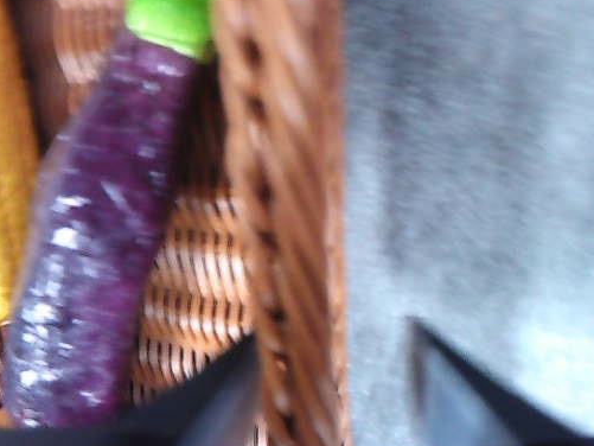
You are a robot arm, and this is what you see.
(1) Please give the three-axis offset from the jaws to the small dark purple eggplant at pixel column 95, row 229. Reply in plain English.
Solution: The small dark purple eggplant is 6.1 cm to the left, 2.6 cm up and 1.4 cm forward.
